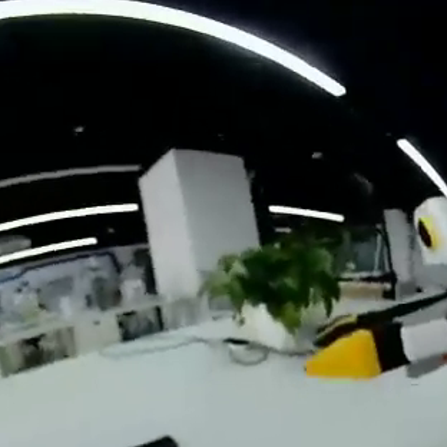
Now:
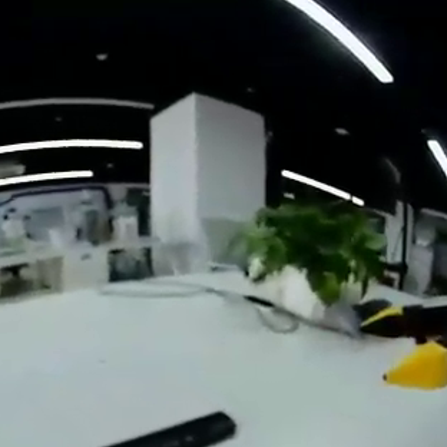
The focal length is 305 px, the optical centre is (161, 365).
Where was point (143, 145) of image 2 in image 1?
[138, 206]
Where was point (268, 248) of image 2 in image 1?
[229, 290]
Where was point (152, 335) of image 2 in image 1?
[135, 385]
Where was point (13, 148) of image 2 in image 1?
[16, 223]
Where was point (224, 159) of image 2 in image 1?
[212, 208]
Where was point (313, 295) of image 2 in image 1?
[278, 326]
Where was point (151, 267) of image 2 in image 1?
[162, 325]
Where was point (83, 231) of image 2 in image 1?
[92, 297]
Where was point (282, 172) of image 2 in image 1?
[270, 208]
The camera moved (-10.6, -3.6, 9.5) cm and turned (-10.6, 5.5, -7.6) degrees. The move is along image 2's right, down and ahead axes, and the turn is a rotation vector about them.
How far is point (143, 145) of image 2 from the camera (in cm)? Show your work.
Same point in image 1: (138, 206)
Lens distortion: too large to triangulate
Depth ~ 394.1 cm
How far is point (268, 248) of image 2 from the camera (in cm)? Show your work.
Same point in image 1: (229, 290)
Lens distortion: too large to triangulate
Depth ~ 62.4 cm
